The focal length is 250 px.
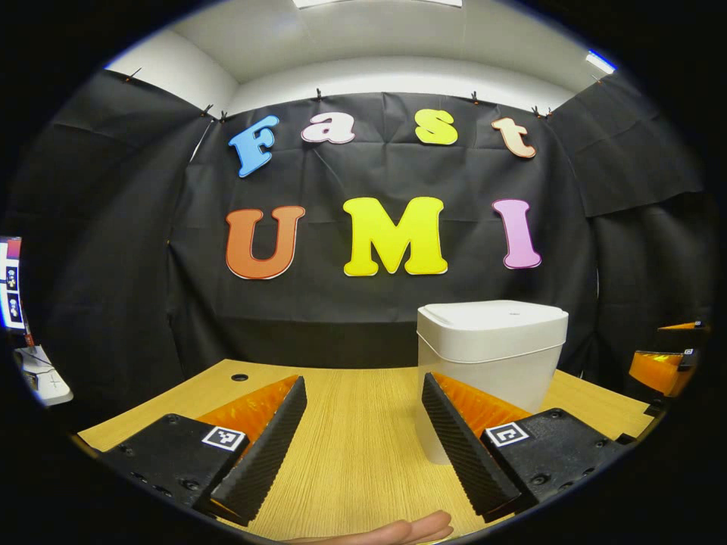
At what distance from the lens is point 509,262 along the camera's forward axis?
715mm

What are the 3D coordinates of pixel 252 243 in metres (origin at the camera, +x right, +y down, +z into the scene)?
(-0.355, -0.108, 0.714)

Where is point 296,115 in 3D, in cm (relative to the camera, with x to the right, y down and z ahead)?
(-28.6, -76.7, 80.4)

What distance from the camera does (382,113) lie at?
2.737ft

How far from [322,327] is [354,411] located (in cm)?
30.8

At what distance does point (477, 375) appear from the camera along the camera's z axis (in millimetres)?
212

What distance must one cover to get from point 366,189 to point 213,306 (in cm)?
66.7

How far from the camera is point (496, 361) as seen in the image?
8.25 inches

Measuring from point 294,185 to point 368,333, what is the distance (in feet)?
1.950

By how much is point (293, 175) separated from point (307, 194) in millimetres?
103

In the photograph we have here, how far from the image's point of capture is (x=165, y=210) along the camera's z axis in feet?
2.063

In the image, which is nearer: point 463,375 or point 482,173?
point 463,375

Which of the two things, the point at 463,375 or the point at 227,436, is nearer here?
the point at 227,436

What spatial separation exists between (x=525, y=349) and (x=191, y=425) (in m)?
0.289

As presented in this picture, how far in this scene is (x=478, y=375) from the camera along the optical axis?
21.2cm

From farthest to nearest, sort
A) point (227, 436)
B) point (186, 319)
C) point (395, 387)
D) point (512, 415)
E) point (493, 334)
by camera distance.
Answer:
point (186, 319)
point (395, 387)
point (493, 334)
point (512, 415)
point (227, 436)

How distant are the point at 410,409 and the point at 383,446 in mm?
135

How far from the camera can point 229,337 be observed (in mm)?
667

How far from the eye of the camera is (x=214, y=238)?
2.310ft

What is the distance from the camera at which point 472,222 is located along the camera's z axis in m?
0.745

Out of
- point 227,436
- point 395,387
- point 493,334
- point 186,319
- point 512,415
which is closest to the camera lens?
point 227,436

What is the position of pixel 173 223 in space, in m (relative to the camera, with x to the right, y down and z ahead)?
(-0.707, -0.213, 0.684)

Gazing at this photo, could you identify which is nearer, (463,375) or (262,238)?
(463,375)
